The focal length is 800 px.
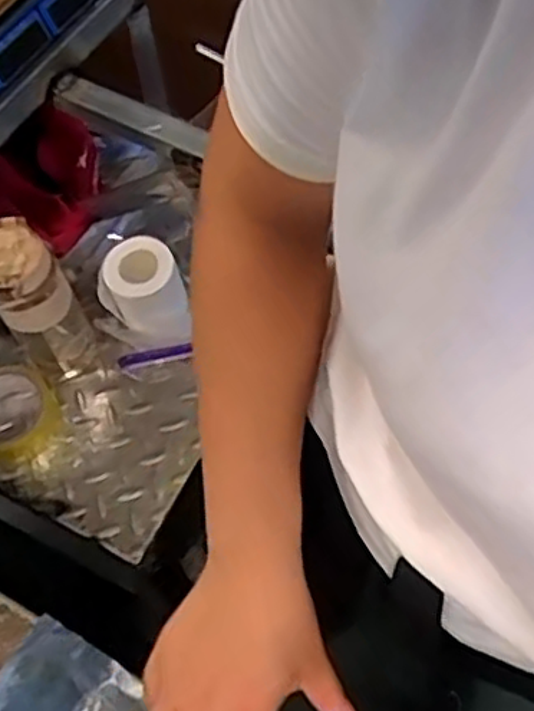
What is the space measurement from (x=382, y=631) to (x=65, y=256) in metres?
0.70

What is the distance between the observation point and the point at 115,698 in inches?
20.79

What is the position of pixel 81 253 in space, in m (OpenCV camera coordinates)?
(-0.227, -0.127, 0.985)

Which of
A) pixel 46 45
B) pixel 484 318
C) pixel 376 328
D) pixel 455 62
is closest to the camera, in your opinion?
pixel 455 62

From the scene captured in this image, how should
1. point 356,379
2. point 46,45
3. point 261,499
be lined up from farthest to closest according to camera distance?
point 46,45
point 261,499
point 356,379

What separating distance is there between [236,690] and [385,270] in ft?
0.92

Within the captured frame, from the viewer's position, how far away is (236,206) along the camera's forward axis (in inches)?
15.17

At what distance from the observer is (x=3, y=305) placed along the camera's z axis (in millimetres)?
754

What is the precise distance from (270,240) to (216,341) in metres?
0.06

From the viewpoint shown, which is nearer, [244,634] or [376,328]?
[376,328]

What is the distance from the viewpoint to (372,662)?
1.20 meters

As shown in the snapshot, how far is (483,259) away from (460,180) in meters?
0.03

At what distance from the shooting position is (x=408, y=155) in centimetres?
25.5

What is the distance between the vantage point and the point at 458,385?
0.862ft

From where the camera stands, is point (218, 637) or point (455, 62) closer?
point (455, 62)

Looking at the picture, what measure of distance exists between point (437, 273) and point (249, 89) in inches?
4.96

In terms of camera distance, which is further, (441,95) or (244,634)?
(244,634)

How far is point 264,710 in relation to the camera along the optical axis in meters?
0.46

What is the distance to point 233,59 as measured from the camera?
0.33 metres

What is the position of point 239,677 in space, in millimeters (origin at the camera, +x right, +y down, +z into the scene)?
(-14, 169, 460)

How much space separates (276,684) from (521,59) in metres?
0.37

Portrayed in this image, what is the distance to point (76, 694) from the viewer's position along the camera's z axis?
0.52 m

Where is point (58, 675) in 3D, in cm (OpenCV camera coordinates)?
(-12.1, 18.3, 51.0)
